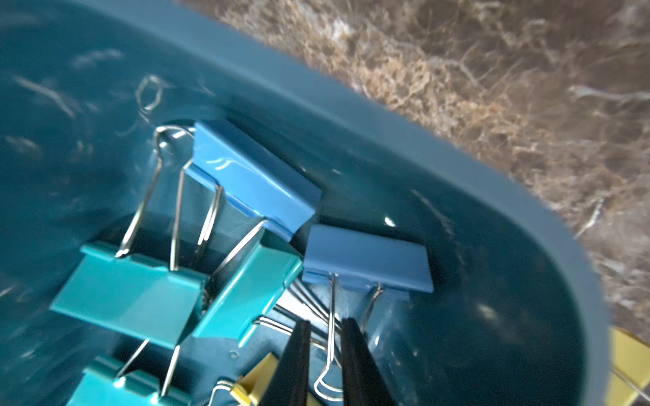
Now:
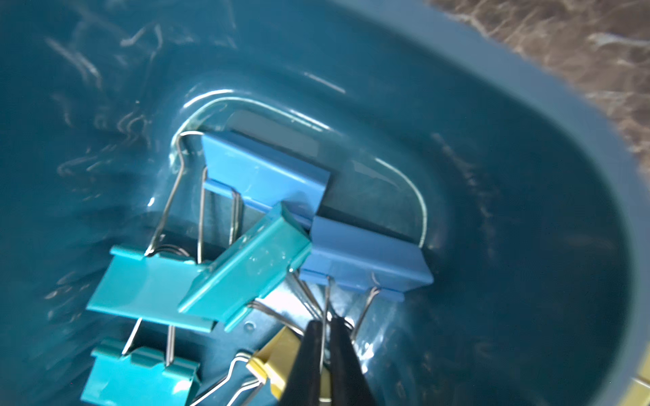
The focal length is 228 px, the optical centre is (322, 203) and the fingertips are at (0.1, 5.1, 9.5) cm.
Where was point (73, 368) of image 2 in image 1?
[48, 383]
